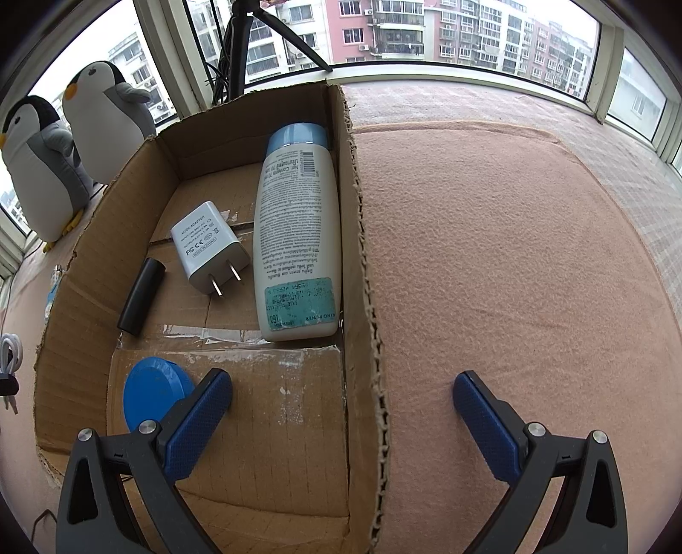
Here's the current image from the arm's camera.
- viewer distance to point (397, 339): 106 mm.
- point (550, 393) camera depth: 84 mm.
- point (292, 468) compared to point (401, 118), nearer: Point (292, 468).
